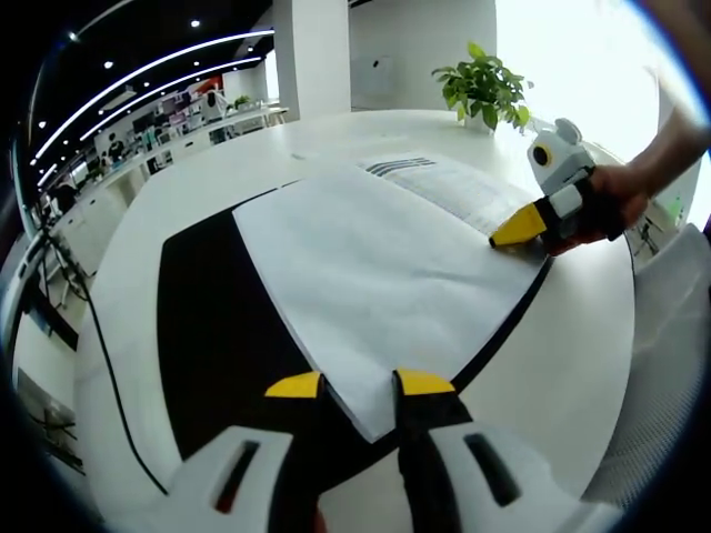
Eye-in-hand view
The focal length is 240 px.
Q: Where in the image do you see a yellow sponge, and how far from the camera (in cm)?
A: I can't find the yellow sponge in this picture.
Q: Need depth of the potted plant seen at (483, 83) from the camera.
A: About 53.4cm.
